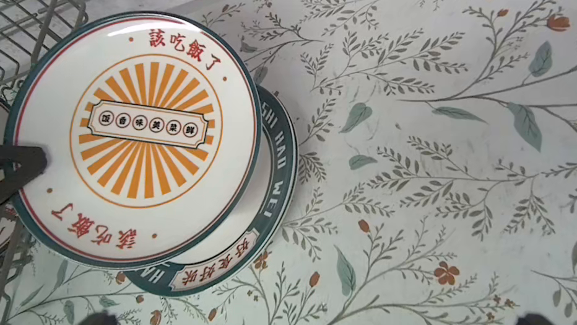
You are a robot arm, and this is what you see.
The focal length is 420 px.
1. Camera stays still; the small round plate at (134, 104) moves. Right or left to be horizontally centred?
right
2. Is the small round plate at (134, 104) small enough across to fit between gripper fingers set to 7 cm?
no
